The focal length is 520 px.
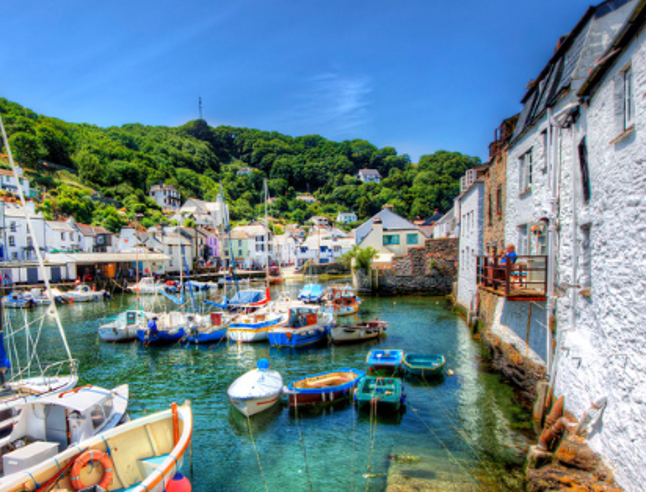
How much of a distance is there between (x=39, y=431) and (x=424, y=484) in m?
9.98

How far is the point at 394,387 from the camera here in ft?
63.4

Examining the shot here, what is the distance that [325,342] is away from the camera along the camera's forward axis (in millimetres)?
32200

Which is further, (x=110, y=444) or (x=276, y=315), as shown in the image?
(x=276, y=315)

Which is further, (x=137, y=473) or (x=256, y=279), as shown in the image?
(x=256, y=279)

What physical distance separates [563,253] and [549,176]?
325 cm

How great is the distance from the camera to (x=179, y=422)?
41.4ft

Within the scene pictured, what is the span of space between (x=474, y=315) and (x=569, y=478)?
83.2ft

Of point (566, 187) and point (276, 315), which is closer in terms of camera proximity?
point (566, 187)

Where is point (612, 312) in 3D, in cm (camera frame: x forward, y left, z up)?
(1112, -535, -138)

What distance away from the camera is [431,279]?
57.8 meters

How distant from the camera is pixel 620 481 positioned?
32.2 ft

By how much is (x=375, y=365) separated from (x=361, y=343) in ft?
26.7

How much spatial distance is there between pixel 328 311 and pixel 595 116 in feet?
77.6

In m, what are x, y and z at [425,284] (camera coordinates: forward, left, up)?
(58.10, -10.09, -4.47)

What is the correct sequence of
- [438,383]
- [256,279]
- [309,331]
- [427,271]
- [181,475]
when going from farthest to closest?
1. [256,279]
2. [427,271]
3. [309,331]
4. [438,383]
5. [181,475]

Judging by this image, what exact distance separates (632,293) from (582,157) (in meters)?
4.89

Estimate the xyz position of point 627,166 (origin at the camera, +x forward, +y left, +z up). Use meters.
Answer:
(10.82, -5.30, 1.31)

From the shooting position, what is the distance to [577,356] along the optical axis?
1324 centimetres

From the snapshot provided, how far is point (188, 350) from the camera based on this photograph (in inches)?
1224

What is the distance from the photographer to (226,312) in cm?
3836

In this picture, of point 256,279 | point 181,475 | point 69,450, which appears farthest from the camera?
point 256,279

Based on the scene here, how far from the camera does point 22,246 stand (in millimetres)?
59053
